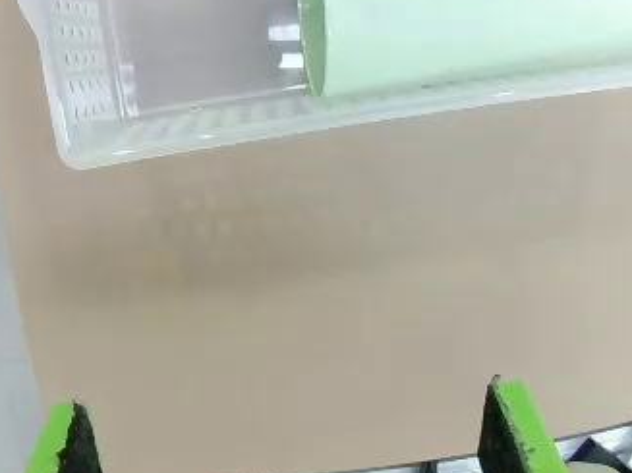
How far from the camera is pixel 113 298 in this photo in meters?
0.369

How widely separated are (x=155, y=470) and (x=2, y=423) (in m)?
1.085

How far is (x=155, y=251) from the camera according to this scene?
1.196 feet

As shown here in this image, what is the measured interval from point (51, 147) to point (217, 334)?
0.443 feet

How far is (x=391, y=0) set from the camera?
25.5 cm

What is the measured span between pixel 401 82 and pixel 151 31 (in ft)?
0.446

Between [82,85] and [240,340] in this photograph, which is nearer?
[82,85]

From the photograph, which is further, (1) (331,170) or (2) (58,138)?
(1) (331,170)

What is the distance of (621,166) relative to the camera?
1.206 feet

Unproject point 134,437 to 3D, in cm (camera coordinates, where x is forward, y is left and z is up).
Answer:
(39.2, 10.5, -11.9)

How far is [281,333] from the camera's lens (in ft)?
1.245

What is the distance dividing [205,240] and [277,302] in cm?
5.1

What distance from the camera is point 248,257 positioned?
36.8 cm

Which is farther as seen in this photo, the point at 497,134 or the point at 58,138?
the point at 497,134

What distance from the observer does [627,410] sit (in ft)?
1.332

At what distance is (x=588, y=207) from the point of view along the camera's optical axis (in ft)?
1.220

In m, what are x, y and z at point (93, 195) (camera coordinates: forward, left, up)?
(0.355, 0.117, 0.021)

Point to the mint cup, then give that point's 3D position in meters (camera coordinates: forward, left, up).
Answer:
[489, 16], at (0.267, -0.071, 0.088)
